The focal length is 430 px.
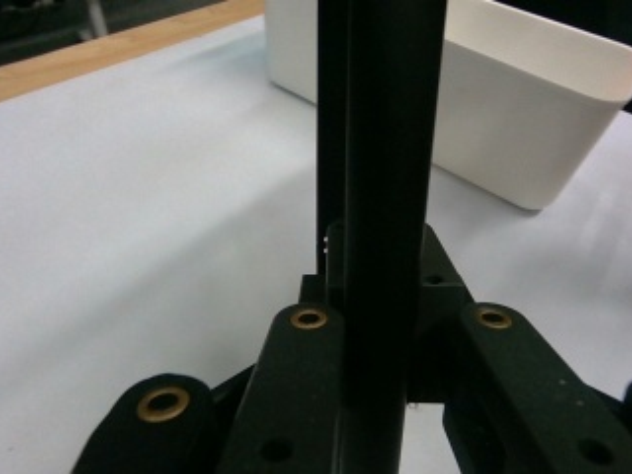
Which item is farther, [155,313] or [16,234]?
[16,234]

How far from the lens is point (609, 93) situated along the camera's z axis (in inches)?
11.45

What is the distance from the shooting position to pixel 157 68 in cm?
39.9

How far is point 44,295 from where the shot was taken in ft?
0.753

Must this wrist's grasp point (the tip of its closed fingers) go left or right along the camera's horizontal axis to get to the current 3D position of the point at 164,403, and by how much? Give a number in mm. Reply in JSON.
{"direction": "left", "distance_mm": 36}

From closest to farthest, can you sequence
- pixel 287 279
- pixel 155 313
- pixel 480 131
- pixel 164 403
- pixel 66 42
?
pixel 164 403 → pixel 155 313 → pixel 287 279 → pixel 480 131 → pixel 66 42

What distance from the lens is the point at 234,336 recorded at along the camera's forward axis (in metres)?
0.221

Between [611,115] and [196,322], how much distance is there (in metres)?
0.258

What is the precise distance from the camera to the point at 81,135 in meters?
0.323

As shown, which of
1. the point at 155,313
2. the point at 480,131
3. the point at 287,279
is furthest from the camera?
the point at 480,131

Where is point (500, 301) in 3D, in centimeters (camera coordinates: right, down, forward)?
(11.0, 3.8, 24.9)

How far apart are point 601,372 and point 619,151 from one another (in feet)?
0.803

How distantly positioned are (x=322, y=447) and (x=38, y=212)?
280 millimetres

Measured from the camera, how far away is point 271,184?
0.992ft

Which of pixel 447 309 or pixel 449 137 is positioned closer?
pixel 447 309

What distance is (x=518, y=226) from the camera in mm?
294

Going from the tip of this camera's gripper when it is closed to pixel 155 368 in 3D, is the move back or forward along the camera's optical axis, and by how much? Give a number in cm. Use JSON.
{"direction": "forward", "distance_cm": 9.4}

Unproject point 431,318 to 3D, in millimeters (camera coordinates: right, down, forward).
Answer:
(22, 15, 80)

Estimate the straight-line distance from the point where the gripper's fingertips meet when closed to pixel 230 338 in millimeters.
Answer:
129

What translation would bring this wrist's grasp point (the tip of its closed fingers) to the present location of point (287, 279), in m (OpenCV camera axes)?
(-0.031, 0.017, 0.135)

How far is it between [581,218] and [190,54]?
1.232ft

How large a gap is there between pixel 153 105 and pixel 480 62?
0.255m

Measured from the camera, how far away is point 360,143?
6.5 cm

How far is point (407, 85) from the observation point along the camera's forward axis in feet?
0.198

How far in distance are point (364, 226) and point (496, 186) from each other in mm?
264

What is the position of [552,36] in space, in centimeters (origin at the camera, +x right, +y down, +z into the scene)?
(17.3, -14.7, 30.5)

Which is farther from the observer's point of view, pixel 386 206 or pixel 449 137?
pixel 449 137
